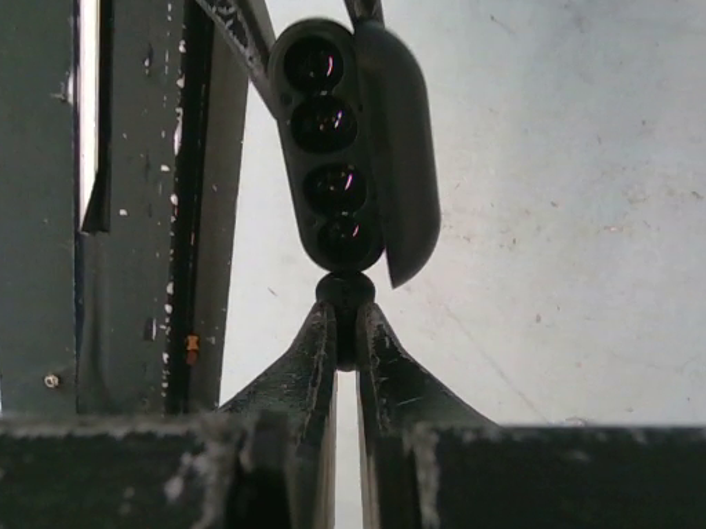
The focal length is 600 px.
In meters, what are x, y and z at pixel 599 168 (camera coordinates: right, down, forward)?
(0.115, -0.045, 0.275)

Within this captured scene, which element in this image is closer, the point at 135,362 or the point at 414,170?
the point at 414,170

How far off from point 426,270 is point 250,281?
0.099 m

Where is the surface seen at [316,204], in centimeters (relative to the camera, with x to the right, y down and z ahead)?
(-1.0, -1.6, 15.6)

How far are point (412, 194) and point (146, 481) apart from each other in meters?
0.111

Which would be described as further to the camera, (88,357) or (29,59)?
(88,357)

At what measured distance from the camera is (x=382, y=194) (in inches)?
5.52

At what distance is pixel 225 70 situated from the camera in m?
0.300

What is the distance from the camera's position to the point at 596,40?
0.842 ft

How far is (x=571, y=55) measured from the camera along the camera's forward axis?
261mm

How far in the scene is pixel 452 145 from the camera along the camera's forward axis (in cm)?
28.5

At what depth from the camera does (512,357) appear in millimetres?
316

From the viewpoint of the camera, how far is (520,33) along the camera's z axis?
26.2 cm

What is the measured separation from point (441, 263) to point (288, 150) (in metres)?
0.169

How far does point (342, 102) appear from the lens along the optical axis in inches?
5.74

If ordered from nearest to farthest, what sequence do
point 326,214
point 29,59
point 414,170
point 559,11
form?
point 414,170 → point 326,214 → point 559,11 → point 29,59

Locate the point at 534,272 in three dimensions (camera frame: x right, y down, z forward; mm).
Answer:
(91, 4, 298)

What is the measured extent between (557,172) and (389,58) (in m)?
0.174

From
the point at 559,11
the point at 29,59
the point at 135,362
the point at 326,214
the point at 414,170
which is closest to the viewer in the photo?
the point at 414,170

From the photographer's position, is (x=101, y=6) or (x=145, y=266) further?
(x=145, y=266)

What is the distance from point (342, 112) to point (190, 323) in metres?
0.252

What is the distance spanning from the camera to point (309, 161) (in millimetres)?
151

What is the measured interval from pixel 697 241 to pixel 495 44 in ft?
0.432
